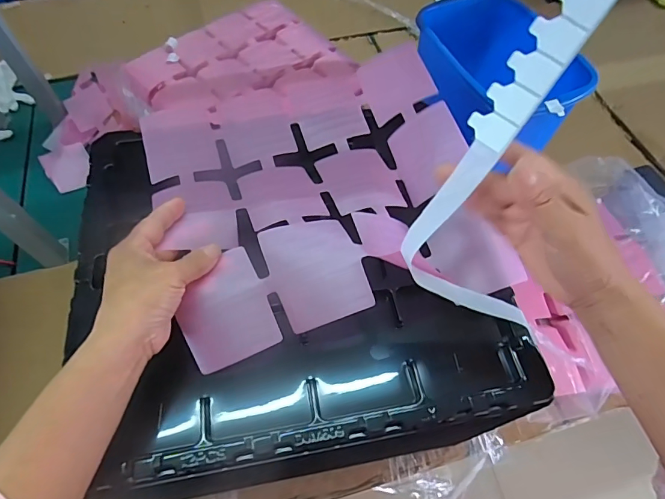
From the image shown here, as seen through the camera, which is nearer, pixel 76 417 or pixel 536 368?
pixel 76 417

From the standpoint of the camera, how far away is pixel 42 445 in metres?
0.244

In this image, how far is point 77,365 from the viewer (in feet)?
0.870

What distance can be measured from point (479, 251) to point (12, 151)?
2.841 feet

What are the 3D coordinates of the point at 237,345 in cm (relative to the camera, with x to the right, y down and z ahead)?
(-7.5, 7.6, 33.9)

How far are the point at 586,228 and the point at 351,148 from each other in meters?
0.260

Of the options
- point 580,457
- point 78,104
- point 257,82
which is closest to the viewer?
point 257,82

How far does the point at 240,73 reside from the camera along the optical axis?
0.711 m

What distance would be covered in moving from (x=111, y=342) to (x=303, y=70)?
0.574 meters

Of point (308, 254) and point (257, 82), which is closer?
point (308, 254)

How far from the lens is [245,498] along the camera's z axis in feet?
1.665

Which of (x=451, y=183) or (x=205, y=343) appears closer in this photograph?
(x=451, y=183)

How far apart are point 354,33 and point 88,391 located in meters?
0.958

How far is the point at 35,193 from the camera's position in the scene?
0.739m

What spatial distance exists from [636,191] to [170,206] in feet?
2.123

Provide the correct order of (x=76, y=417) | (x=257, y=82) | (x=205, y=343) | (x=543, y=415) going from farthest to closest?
(x=257, y=82) > (x=543, y=415) > (x=205, y=343) > (x=76, y=417)

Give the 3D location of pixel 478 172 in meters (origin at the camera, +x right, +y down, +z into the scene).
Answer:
(0.098, -0.051, 0.285)

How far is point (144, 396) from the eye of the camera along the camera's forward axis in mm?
343

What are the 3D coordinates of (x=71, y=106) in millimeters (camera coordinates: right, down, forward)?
(-503, -275, 825)

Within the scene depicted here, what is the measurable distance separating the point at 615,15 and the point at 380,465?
1127mm

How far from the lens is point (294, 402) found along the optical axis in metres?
0.328

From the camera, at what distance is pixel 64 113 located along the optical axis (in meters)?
0.824

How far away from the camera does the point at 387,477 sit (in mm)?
525
